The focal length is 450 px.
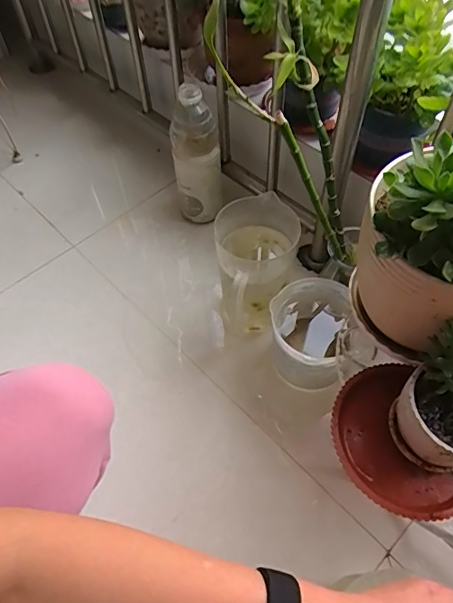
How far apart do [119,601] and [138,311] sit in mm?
643

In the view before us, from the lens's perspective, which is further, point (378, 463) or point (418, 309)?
point (378, 463)

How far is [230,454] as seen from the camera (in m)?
0.722

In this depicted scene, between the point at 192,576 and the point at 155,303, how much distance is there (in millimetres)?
657

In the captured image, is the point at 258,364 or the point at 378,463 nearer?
the point at 378,463

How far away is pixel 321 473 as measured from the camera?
0.693 m

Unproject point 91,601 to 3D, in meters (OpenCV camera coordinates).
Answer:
(-0.074, 0.163, 0.247)

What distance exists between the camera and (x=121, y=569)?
259 millimetres

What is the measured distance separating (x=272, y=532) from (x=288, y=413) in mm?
177

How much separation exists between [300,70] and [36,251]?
65.4 centimetres

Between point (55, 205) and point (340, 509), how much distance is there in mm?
1009

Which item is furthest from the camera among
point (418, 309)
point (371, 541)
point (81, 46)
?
point (81, 46)

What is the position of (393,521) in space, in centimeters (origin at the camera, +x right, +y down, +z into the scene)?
(24.1, 31.7, 65.4)

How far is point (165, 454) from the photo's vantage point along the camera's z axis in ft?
2.392

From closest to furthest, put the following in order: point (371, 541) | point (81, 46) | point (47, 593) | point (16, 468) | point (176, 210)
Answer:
point (47, 593)
point (16, 468)
point (371, 541)
point (176, 210)
point (81, 46)

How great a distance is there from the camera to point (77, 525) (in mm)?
266

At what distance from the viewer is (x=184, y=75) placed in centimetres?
90.7

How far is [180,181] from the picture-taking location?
2.976 feet

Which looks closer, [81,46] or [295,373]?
[295,373]

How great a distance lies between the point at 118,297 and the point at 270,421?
38.4cm

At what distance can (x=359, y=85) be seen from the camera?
1.982 feet

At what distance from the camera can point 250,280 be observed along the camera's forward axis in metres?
0.685

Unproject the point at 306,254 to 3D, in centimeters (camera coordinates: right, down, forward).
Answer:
(16.2, -9.6, 92.3)
